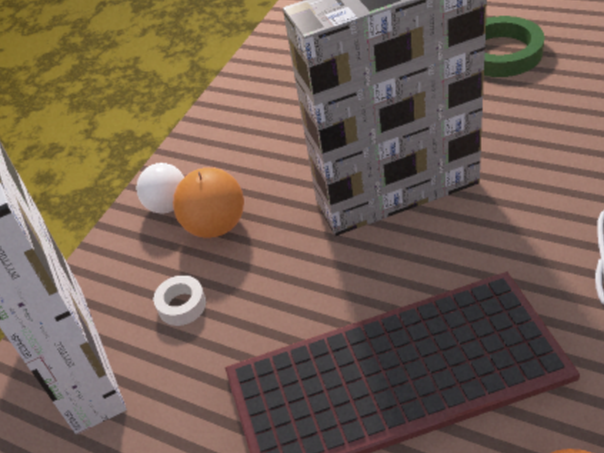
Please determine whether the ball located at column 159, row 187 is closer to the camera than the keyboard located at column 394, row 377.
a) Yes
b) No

b) No

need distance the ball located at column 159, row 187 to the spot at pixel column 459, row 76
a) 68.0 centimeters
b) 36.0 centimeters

b) 36.0 centimeters

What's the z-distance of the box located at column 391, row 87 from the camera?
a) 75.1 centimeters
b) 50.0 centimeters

a) 75.1 centimeters

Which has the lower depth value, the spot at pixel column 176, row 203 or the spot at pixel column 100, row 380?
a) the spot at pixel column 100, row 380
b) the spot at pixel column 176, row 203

a) the spot at pixel column 100, row 380

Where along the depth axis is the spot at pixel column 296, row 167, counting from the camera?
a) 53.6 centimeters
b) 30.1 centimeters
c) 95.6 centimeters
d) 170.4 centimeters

c) 95.6 centimeters

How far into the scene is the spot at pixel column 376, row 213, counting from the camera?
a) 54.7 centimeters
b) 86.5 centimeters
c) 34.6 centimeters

b) 86.5 centimeters

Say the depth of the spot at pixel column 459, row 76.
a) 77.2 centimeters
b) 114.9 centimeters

a) 77.2 centimeters

